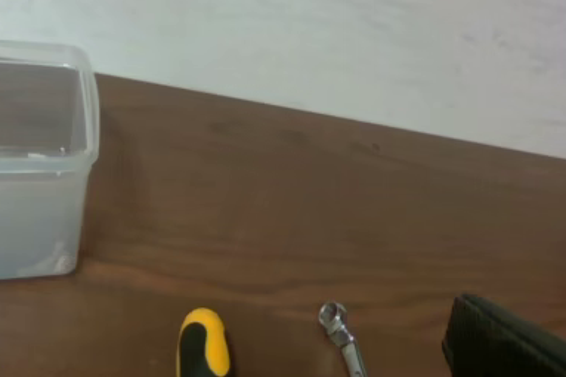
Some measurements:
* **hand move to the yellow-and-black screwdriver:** 0.2 inches left, 5.2 inches down, 4.3 inches forward
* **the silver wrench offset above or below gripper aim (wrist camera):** 6.6 inches down
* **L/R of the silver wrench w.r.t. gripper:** right
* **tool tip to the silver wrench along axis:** 6.0 inches
